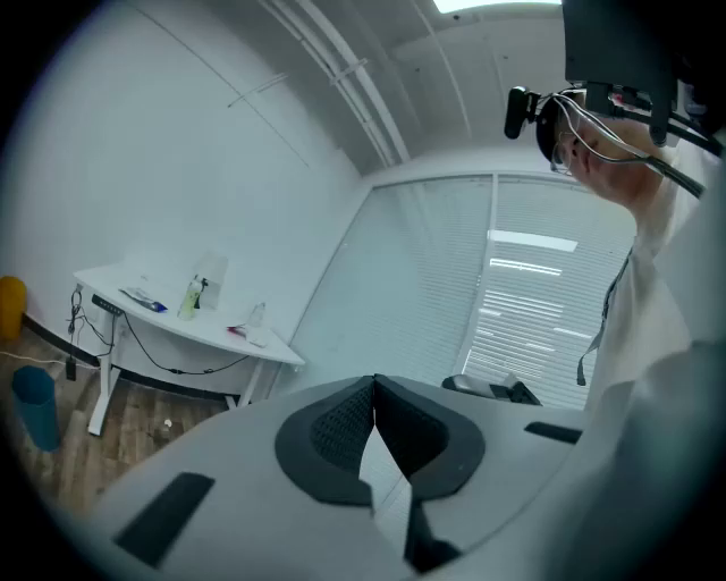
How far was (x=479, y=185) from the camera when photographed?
97.5 centimetres

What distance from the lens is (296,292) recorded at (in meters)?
1.36

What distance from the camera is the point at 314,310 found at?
1.34 m

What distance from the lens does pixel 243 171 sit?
0.89 metres

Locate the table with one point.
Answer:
(179, 325)

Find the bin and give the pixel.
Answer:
[34,406]

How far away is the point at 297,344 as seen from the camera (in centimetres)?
126.6

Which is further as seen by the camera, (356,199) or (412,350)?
(356,199)

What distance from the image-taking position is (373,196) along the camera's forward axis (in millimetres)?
1639

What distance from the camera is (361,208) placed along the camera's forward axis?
5.417 feet

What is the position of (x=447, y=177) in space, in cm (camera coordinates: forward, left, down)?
(114.9, -60.7, -88.1)

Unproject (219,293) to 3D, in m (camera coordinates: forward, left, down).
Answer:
(0.956, 1.033, 0.028)

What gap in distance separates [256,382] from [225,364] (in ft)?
0.87

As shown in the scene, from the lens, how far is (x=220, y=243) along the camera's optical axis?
0.91 meters

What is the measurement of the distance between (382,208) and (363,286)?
0.78m

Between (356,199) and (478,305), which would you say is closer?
(478,305)

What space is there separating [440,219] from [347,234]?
33.83 inches

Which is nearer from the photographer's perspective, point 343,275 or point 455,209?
point 455,209

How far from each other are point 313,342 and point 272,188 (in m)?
1.18
